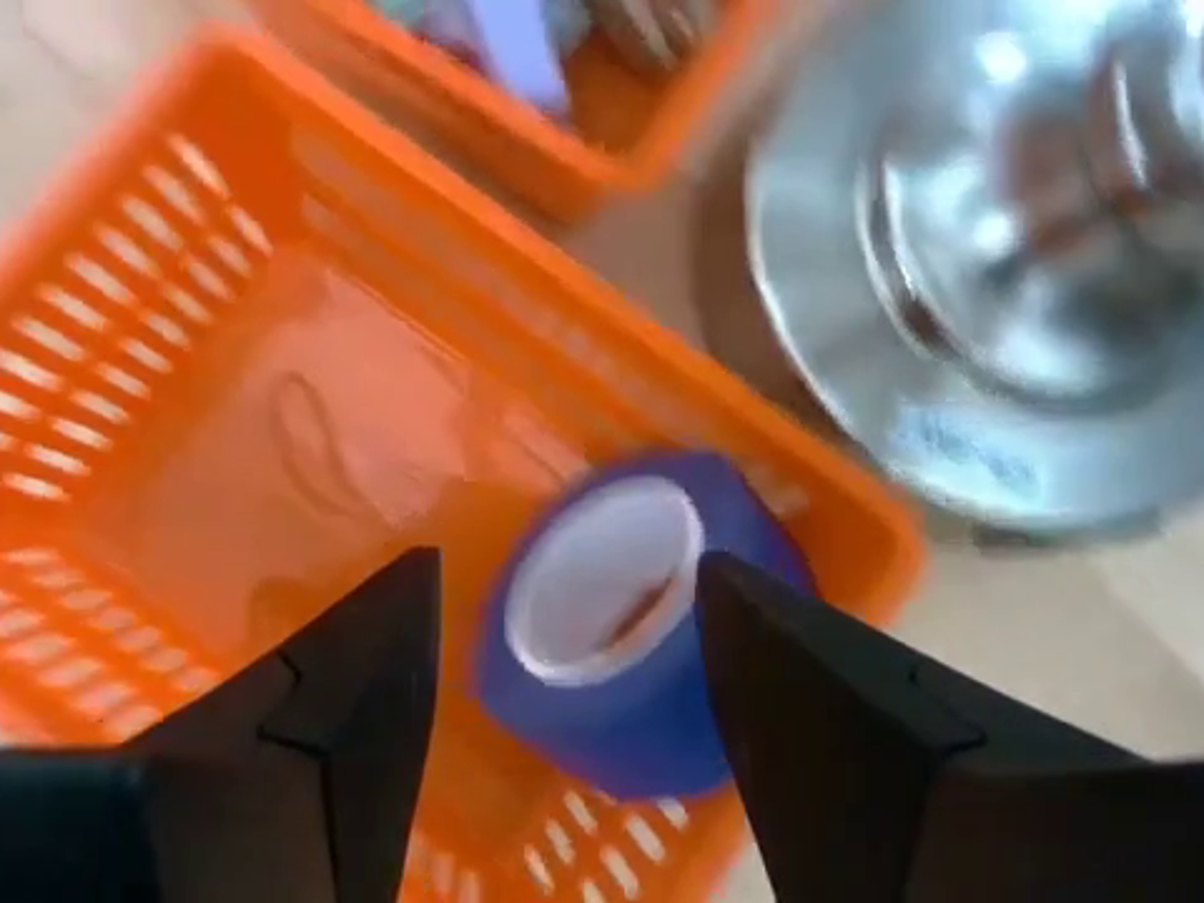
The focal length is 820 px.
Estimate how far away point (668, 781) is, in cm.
12.8
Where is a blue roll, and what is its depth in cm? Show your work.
Position in the image: (590, 665)
Edges: (570, 772), (711, 456)
Apparent size = √((711 - 570)² + (772 - 456)²) = 346 px
Physical size ≈ 5.8 cm
Depth = focal length × physical size / apparent size = 820 × 5.8 / 346 = 13.7 cm
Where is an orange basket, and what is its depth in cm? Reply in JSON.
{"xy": [272, 372], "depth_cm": 18.8}
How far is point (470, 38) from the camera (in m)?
0.153
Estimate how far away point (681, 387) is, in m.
0.142
